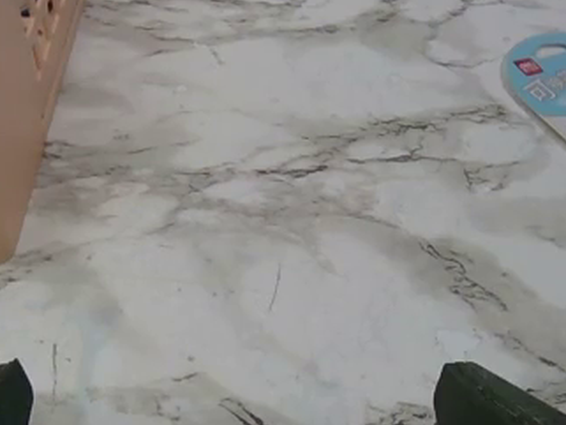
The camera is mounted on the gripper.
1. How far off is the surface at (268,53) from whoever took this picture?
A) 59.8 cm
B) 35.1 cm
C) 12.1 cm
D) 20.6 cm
B
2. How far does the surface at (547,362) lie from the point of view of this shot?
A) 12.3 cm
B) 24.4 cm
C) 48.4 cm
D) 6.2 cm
B
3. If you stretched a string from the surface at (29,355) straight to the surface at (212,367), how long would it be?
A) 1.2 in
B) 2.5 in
B
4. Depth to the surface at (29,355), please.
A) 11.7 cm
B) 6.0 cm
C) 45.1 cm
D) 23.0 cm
D
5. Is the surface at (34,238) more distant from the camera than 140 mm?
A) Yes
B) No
A
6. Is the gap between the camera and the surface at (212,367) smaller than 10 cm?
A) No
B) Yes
A
